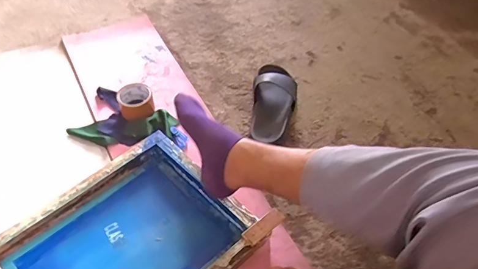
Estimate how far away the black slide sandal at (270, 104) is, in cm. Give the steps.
Edges: (277, 65), (271, 144)
True size ≈ 20.1 cm
Size in the image = √((277 − 271)² + (144 − 65)²) = 79 px
Focal length ≈ 390 px
Distance = focal length × true size ÷ size in the image = 390 × 20.1 ÷ 79 = 99.2 cm
